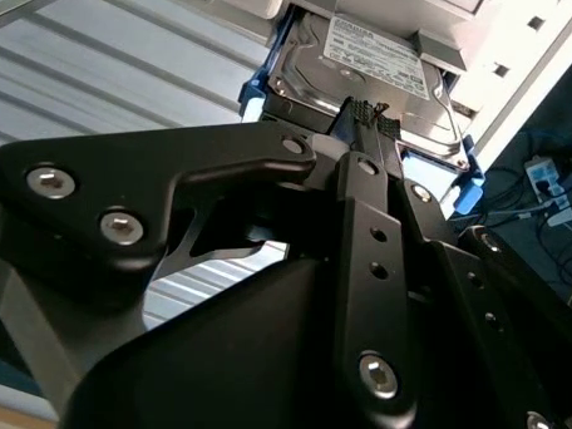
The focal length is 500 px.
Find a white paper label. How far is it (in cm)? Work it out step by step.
Position in the image: (353, 45)
Edges: (328, 35), (424, 77)
Size in pixels = √((424 − 328)² + (77 − 35)²) = 105 px
Actual size ≈ 6.1 cm
Depth = focal length × actual size ÷ size in pixels = 500 × 6.1 ÷ 105 = 29.0 cm
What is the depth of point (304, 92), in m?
0.22
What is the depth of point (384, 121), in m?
0.16
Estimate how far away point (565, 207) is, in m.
1.33
